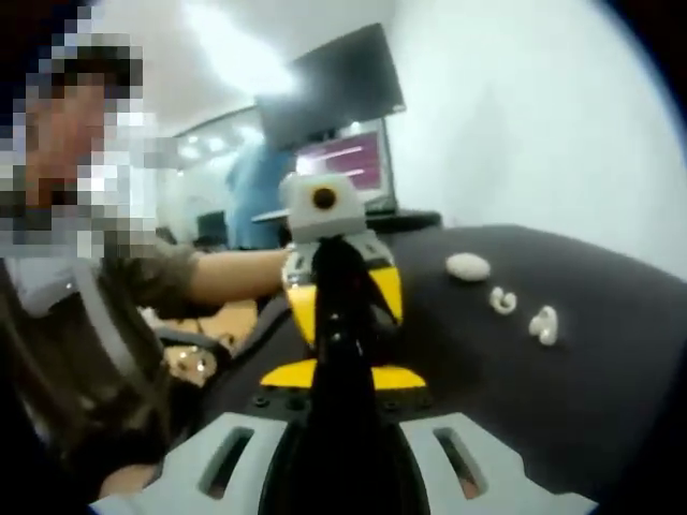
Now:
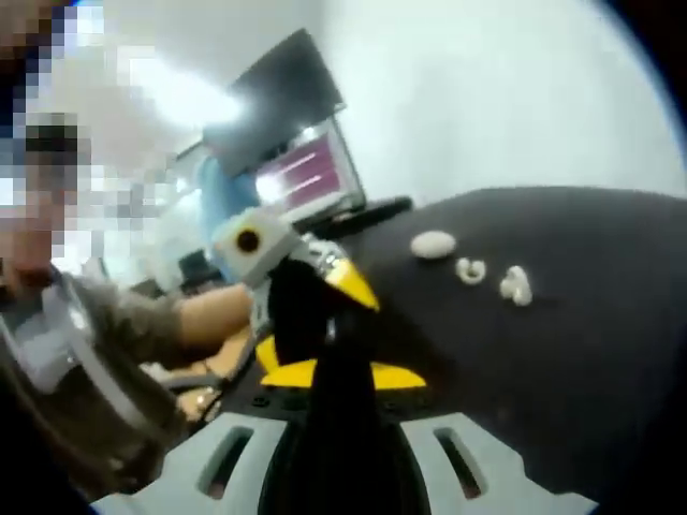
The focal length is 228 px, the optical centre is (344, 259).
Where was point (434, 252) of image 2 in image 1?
[469, 274]
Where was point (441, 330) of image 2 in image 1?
[471, 352]
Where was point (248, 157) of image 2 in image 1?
[296, 134]
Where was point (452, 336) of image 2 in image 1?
[481, 359]
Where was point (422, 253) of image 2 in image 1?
[457, 272]
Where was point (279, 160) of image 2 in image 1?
[325, 145]
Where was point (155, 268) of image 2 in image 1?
[170, 219]
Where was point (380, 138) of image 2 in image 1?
[425, 150]
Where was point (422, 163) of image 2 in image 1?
[461, 185]
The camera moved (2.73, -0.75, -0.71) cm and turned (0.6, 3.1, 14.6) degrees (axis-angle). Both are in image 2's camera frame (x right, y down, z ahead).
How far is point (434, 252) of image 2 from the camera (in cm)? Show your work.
Match in image 1: (469, 274)
Lens distortion: too large to triangulate
Estimated depth ~ 25.3 cm
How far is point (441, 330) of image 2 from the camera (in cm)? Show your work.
Match in image 1: (471, 352)
Lens distortion: too large to triangulate
Estimated depth ~ 14.2 cm
